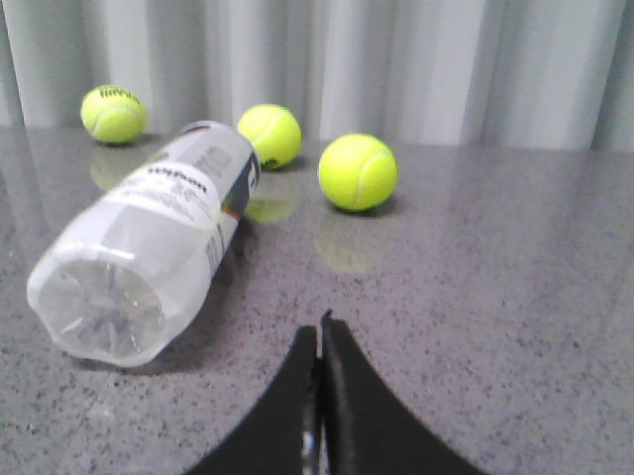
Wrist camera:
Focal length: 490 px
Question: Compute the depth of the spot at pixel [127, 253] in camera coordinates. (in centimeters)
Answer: 20.9 centimeters

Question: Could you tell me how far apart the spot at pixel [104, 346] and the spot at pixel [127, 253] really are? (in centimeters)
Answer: 4.8 centimeters

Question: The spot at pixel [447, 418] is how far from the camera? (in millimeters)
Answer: 216 millimeters

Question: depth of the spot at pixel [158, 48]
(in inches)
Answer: 23.6 inches

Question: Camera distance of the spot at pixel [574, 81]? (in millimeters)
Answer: 624 millimeters

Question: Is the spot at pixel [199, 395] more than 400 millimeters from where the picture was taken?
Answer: no

